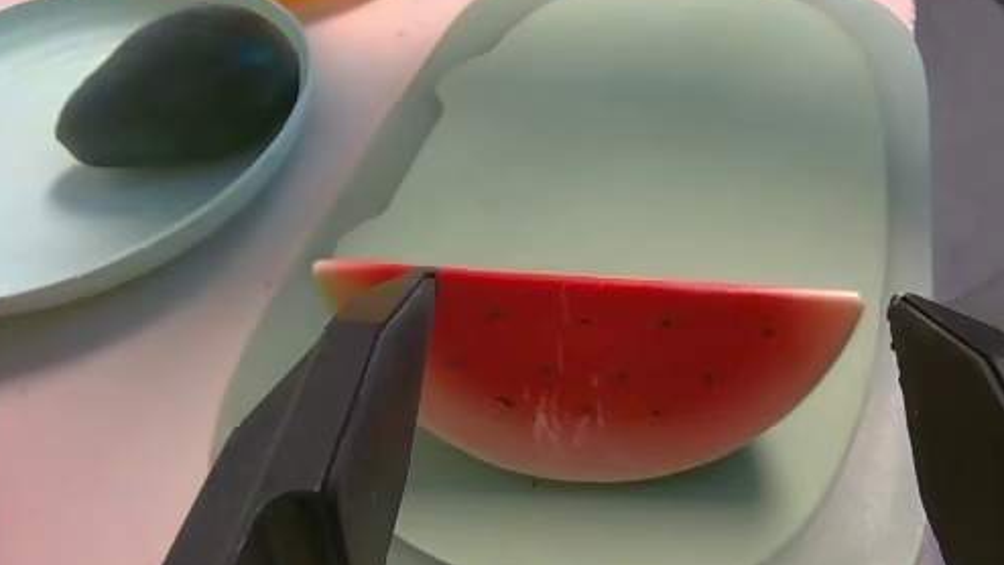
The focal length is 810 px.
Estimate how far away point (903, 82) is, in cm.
32.2
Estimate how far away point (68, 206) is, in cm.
31.2
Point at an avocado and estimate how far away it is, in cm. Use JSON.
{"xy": [202, 82], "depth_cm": 30.0}
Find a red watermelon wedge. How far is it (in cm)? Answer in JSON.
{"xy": [568, 377], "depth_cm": 19.5}
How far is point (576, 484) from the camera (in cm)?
21.8
